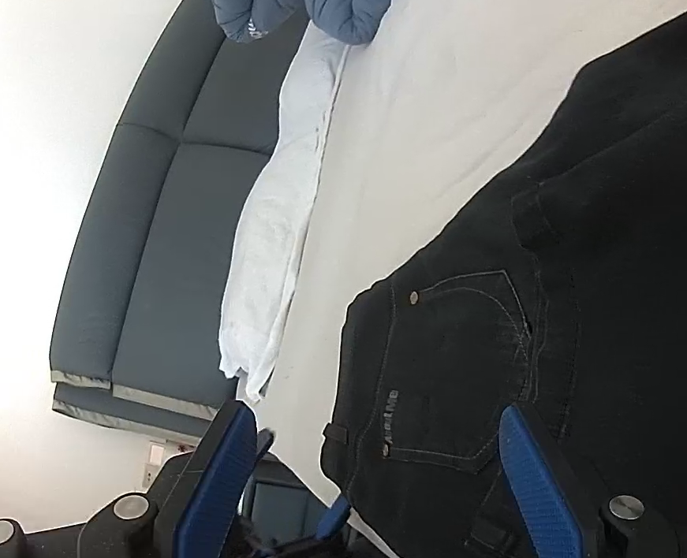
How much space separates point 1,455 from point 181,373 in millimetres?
891

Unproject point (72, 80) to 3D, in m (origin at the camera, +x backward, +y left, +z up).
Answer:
(-1.630, 1.089, 0.789)

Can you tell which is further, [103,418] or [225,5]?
[103,418]

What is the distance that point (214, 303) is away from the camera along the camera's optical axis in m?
1.49

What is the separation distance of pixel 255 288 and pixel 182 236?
523mm

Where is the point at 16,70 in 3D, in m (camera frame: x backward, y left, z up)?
(-1.567, 1.369, 0.864)

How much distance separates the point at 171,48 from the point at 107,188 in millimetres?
552

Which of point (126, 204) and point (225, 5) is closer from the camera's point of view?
point (225, 5)

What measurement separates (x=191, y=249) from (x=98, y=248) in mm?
316

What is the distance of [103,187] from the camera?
57.68 inches

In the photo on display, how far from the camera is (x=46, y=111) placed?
1.59 meters

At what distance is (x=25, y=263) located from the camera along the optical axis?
153.7cm

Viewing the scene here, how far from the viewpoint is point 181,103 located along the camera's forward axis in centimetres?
154.2

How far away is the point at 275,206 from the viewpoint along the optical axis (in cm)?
116.4

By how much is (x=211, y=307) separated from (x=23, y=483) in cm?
107.2

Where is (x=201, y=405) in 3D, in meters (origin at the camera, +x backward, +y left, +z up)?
(-1.464, 0.451, -0.392)

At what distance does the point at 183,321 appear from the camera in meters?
1.47

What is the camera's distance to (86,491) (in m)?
1.53

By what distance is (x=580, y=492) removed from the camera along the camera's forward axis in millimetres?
76

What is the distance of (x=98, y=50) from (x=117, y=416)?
1410mm
